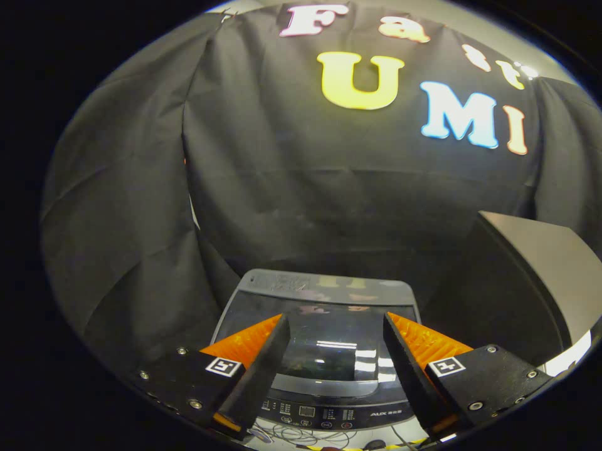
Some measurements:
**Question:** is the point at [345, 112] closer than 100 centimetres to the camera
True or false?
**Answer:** true

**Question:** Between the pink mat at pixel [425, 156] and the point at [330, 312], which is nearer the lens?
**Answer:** not visible

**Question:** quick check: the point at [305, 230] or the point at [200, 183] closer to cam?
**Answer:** the point at [200, 183]

